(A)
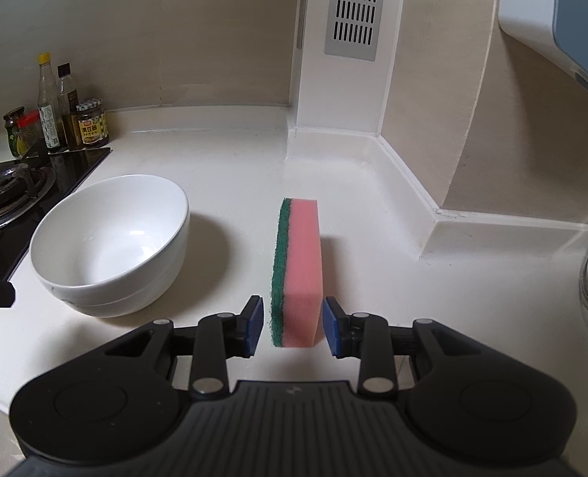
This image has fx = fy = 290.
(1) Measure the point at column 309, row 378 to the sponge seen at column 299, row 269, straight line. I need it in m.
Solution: ~0.087 meters
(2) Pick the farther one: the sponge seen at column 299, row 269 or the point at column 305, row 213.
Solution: the point at column 305, row 213
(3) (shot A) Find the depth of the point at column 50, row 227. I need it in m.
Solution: ~0.208 meters
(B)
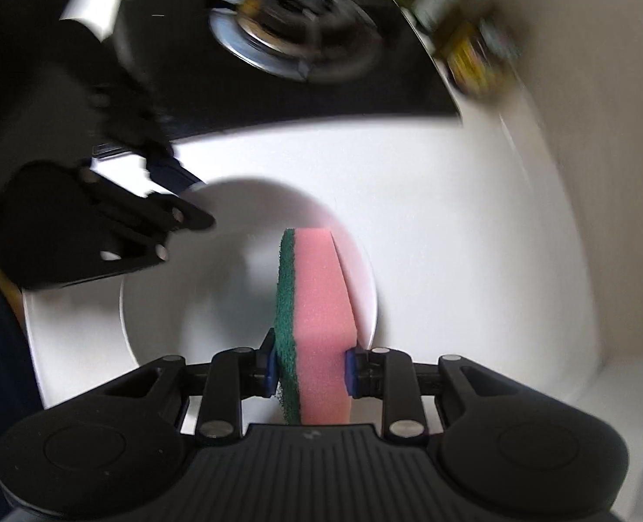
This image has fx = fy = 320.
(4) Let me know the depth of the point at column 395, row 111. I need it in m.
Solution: ~0.329 meters
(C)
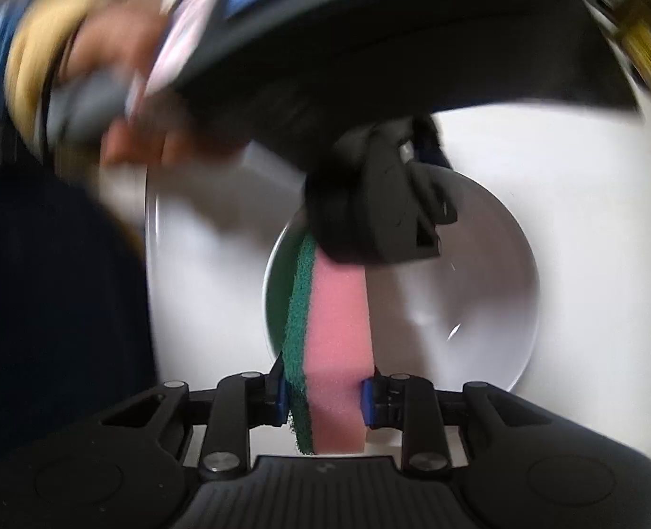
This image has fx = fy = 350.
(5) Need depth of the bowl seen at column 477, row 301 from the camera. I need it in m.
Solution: ~0.251 meters
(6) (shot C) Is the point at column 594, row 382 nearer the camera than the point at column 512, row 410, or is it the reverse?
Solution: the point at column 512, row 410
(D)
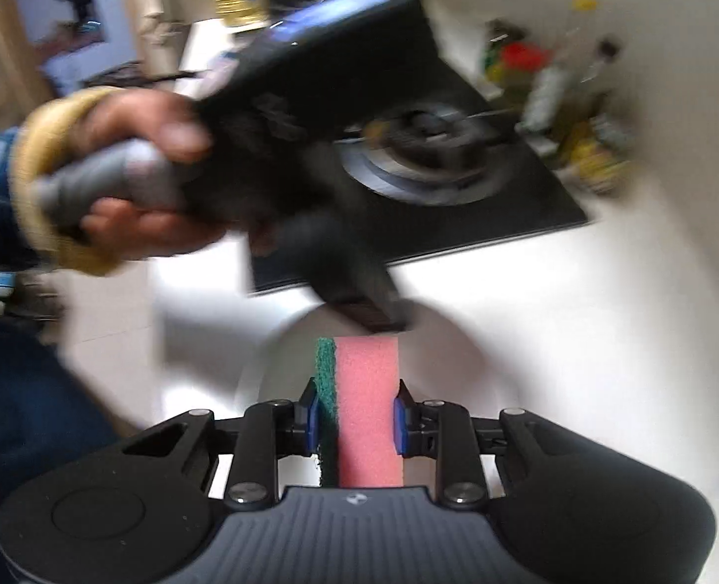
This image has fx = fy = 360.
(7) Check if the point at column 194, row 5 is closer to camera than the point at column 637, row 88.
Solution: no
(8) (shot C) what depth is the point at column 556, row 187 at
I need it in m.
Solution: ~0.253 meters
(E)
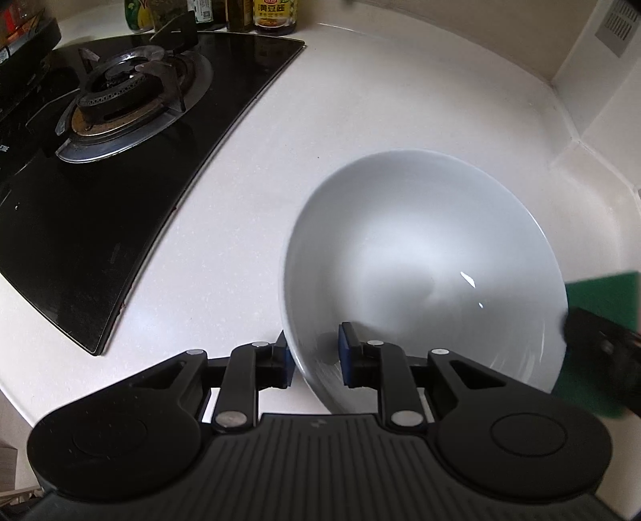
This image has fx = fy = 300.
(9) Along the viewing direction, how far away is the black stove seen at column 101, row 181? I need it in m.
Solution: ~0.204 meters
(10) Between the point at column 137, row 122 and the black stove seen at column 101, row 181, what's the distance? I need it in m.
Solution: ~0.065 meters
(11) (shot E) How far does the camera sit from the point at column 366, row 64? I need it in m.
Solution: ~0.313 meters
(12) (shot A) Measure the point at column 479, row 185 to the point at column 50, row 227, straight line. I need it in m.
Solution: ~0.444 meters
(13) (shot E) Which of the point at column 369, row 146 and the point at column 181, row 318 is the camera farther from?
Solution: the point at column 369, row 146
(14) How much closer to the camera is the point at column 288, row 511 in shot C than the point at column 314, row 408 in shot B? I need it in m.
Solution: 0.076 meters
